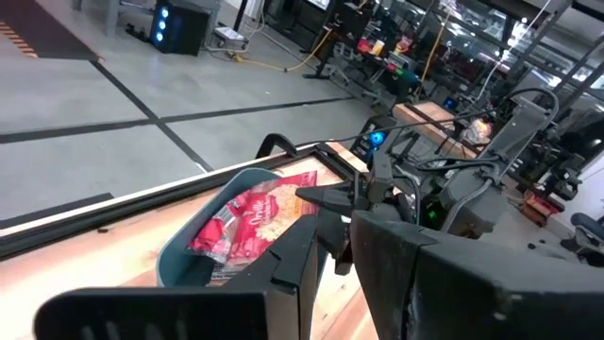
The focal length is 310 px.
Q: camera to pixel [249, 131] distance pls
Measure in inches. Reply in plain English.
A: The distance from the camera to pixel [249, 131] is 121.9 inches.
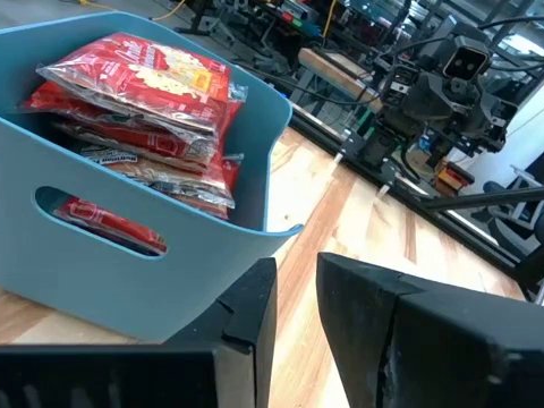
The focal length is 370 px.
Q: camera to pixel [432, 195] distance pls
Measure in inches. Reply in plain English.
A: The distance from the camera to pixel [432, 195] is 31.3 inches.
